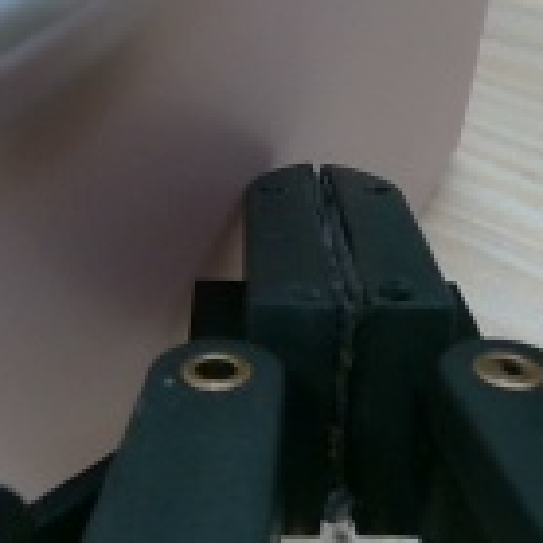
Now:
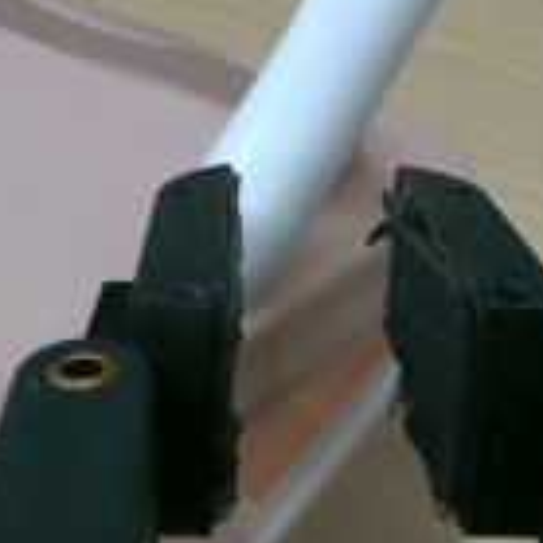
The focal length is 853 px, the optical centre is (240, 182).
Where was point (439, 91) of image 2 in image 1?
out of view
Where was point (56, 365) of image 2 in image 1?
on the gripper
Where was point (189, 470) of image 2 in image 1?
on the gripper
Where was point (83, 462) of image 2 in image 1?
on the gripper
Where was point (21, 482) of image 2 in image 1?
on the gripper
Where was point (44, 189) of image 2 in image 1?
out of view
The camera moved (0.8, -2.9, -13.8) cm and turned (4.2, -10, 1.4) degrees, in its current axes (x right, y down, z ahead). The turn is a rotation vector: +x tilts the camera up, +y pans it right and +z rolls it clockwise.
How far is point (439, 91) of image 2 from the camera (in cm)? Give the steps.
In image 1: out of view, so can't triangulate
Depth ≈ 42.6 cm
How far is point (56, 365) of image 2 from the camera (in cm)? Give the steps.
In image 1: it moves with the camera, so can't triangulate
Depth ≈ 6.6 cm
